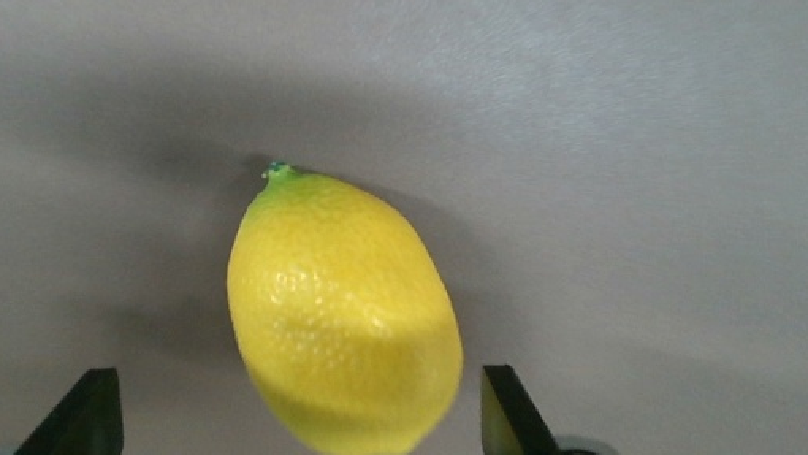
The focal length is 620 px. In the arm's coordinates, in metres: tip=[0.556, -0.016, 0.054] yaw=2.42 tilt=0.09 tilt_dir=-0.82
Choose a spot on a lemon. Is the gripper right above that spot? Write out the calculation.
Lemon: pixel (341, 308)
Going straight down, the gripper lands at: (302, 376)
Offset right in the image ≈ 0.011 m
Offset up in the image ≈ 0.021 m
Image right, in the arm's axes = (cos(yaw), sin(yaw)) = (cos(2.42), sin(2.42)) = (-0.751, 0.661)
Image up, in the arm's axes = (-sin(yaw), cos(yaw)) = (-0.661, -0.751)
Move = offset right * image right + offset up * image up = 0.011 * (-0.751, 0.661) + 0.021 * (-0.661, -0.751) = (-0.022, -0.009) m
New position = tip + move = (0.556, -0.016) + (-0.022, -0.009) = (0.534, -0.025) m
Distance to move = sqrt((-0.022)^2 + (-0.009)^2) = 0.024 m
Lined up (within 0.02 m)? 0.024 >= 0.02, so no
